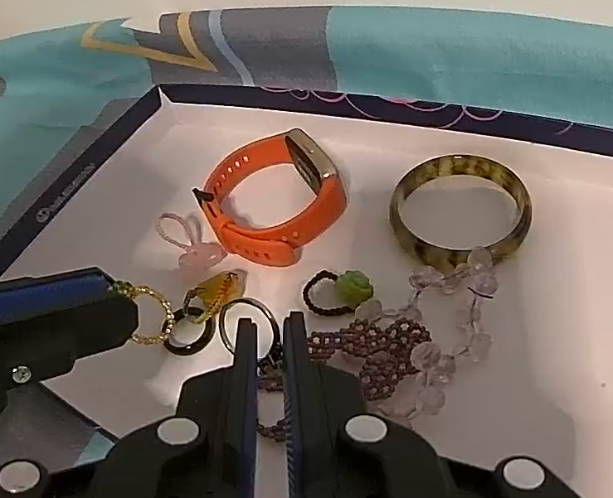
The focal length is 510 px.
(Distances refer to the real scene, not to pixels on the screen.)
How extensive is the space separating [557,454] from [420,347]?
0.198 feet

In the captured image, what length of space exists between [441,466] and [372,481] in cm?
1.1

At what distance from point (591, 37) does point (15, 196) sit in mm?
369

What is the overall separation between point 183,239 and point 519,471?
19.8 centimetres

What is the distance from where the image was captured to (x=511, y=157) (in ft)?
0.709

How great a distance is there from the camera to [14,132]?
0.376 m

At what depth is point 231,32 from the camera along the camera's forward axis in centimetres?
32.1

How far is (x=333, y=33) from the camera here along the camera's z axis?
28.7 centimetres

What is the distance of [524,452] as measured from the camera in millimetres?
144

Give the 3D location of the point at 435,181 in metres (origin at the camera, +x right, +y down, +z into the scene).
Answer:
(0.060, -0.030, 0.229)

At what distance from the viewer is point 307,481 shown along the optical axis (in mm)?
74

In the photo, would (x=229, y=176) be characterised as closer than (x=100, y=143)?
Yes

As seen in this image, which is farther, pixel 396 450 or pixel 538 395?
pixel 538 395

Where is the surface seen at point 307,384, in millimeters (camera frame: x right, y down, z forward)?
(0, 26, 95)

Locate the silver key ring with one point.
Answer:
[255, 327]

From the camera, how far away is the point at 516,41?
24.0 centimetres

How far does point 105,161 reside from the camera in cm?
27.5

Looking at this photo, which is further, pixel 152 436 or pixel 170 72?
pixel 170 72
